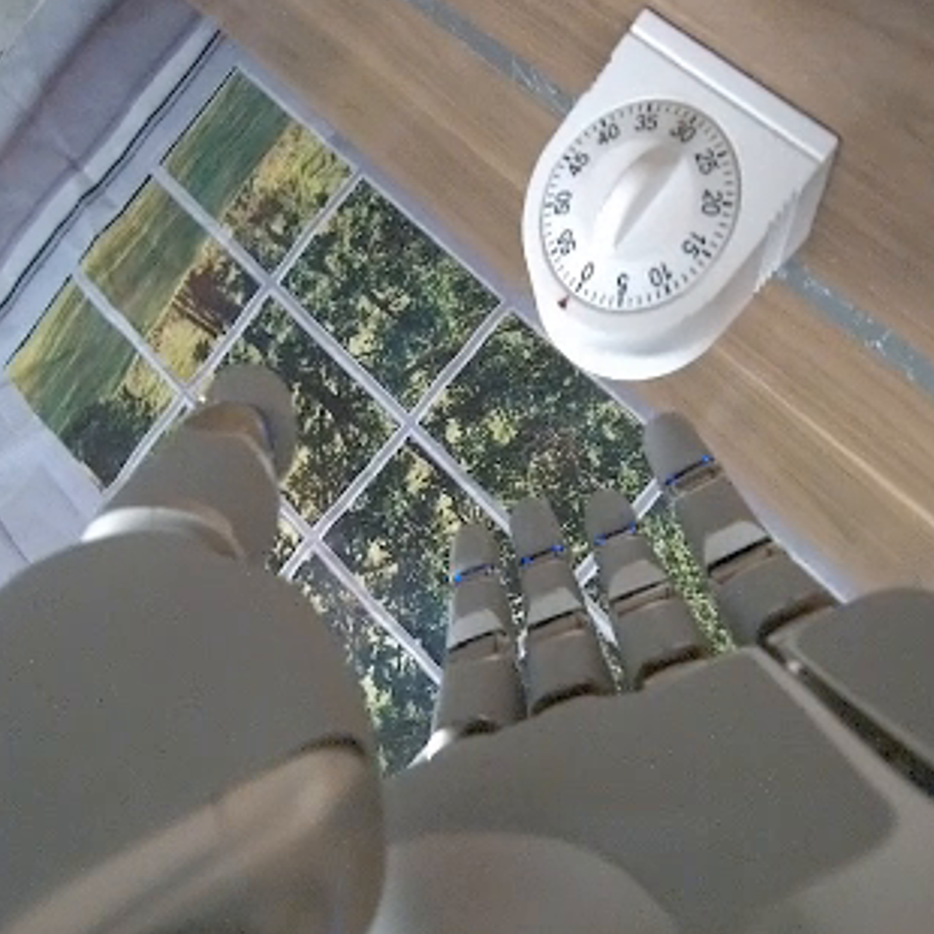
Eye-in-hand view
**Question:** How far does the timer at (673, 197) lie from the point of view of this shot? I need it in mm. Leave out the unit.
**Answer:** 218

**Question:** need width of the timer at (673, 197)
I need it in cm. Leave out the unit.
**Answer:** 8.6

